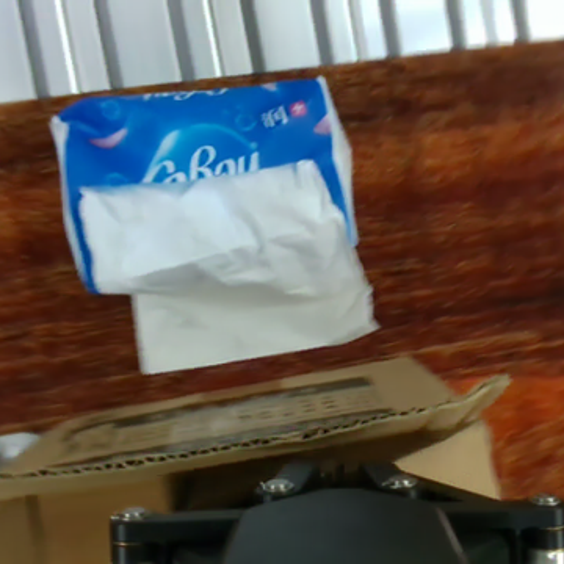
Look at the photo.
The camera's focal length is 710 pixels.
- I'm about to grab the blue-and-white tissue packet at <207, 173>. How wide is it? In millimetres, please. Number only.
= 145
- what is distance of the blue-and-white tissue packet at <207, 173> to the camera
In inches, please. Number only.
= 14.1
